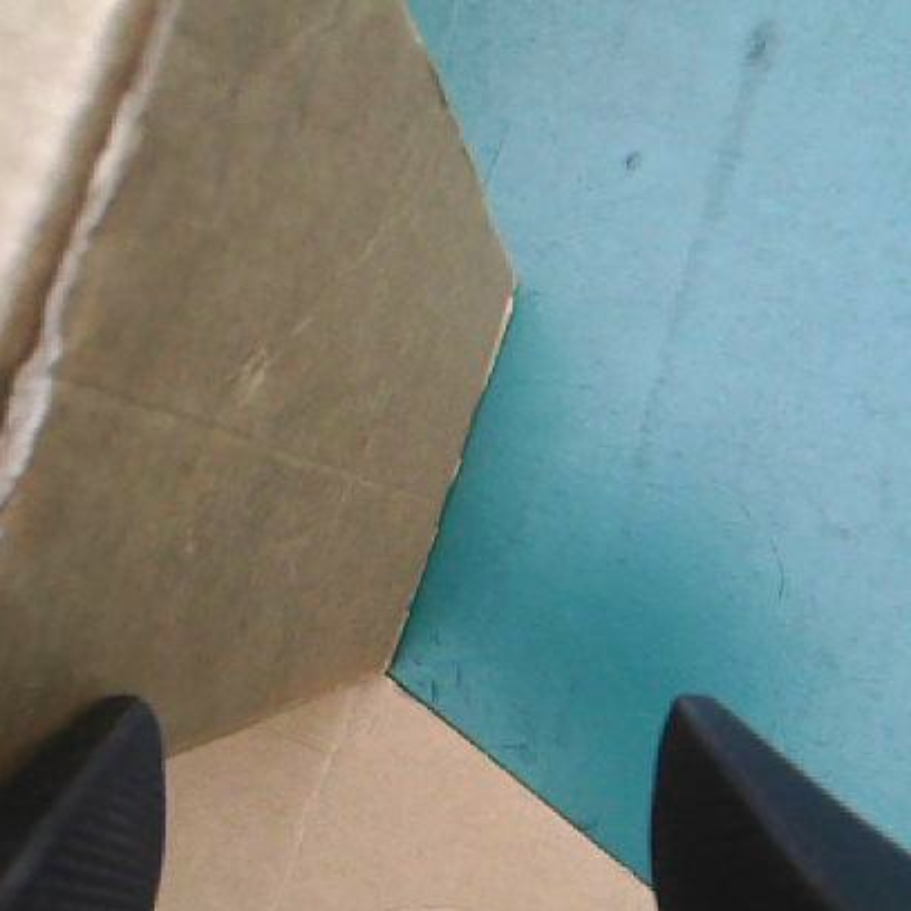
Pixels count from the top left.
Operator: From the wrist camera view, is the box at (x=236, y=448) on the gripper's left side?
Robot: Yes.
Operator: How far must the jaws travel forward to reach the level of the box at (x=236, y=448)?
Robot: Around 0.019m.
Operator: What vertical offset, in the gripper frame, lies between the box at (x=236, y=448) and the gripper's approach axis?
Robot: 0.032m up.
